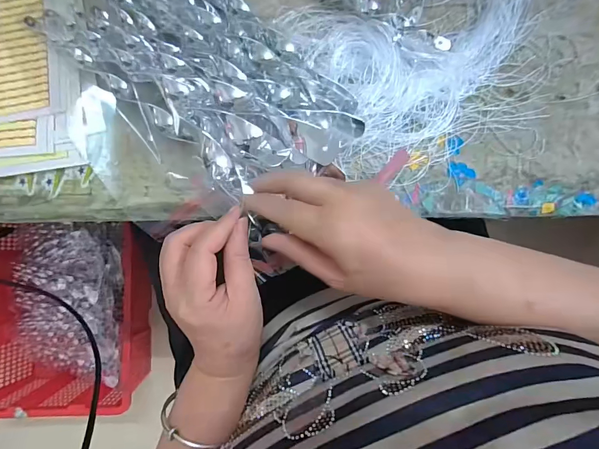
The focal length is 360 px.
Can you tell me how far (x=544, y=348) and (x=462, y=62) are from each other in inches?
10.60

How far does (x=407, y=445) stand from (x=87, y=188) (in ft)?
1.12

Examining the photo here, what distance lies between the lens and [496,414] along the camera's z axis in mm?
183

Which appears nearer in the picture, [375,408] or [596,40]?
[375,408]

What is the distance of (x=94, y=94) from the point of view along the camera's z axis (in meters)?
0.35

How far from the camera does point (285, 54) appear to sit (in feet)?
1.12

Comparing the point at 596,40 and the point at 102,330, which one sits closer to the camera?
the point at 596,40

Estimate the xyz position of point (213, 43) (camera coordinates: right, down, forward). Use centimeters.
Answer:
(-8.4, -17.7, 33.9)

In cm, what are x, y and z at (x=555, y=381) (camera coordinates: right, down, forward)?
(12.6, 7.7, 18.8)

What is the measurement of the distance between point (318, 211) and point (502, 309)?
125 millimetres

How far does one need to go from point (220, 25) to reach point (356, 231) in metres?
0.26

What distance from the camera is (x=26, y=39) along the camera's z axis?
346 mm

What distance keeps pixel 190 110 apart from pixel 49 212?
7.16 inches

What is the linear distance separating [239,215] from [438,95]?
0.23 m

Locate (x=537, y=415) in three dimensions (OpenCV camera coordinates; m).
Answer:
(0.110, 0.088, 0.177)

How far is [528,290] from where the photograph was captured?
0.23m

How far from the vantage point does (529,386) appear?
0.618 ft

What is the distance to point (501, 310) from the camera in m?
0.23

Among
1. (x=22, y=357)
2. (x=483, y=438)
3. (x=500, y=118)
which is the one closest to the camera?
(x=483, y=438)

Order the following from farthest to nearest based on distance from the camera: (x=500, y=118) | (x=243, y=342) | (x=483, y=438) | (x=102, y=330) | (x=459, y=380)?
(x=102, y=330) > (x=500, y=118) > (x=243, y=342) > (x=459, y=380) > (x=483, y=438)

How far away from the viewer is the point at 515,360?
202mm

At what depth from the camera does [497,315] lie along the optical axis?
0.23 metres
